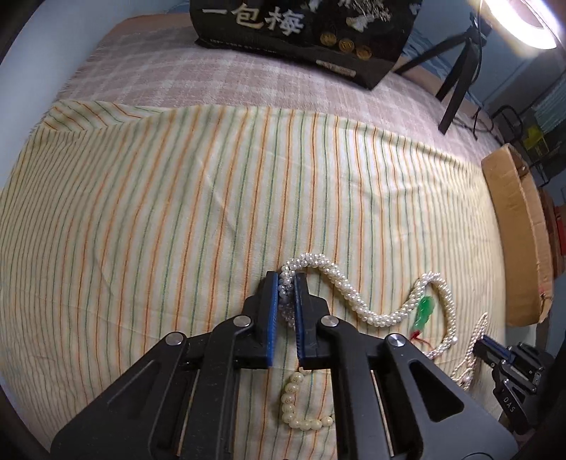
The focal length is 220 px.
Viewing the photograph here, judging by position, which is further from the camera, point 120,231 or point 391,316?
point 391,316

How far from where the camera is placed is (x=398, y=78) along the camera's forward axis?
0.814 ft

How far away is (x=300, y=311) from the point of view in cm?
8.4

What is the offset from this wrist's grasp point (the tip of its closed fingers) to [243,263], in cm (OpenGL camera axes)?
(-2.2, 1.2, 1.1)

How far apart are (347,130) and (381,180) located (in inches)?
2.07

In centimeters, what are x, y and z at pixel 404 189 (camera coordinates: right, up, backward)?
(10.2, 2.8, -16.3)

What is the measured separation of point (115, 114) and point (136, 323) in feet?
0.541

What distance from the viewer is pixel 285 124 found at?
0.157 metres

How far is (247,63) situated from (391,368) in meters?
0.253

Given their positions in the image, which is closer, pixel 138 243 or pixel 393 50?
pixel 138 243

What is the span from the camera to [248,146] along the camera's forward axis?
143 millimetres

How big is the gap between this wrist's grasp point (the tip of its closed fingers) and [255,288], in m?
0.021

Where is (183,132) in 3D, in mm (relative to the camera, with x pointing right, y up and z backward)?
(-72, 65, -134)

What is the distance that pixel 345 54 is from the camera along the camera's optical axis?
0.172m

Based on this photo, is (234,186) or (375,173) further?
(375,173)

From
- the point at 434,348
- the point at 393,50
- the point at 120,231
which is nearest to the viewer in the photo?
the point at 120,231

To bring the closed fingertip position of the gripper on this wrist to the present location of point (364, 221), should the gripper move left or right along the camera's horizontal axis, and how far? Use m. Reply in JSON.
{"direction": "right", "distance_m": 0.057}

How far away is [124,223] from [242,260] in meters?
0.078

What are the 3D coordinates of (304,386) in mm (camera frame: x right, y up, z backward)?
(13, -98, -104)

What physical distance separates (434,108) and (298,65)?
23.0 centimetres

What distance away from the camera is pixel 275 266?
0.405 ft

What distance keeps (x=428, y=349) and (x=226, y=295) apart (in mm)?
162

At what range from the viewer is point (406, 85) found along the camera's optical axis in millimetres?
246

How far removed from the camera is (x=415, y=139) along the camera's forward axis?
19.3 centimetres

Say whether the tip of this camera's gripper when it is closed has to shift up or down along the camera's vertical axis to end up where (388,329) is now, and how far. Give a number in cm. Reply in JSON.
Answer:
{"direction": "down", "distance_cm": 3.9}

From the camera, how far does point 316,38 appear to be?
0.161 meters

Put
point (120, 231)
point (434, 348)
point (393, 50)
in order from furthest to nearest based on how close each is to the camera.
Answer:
point (393, 50) > point (434, 348) > point (120, 231)
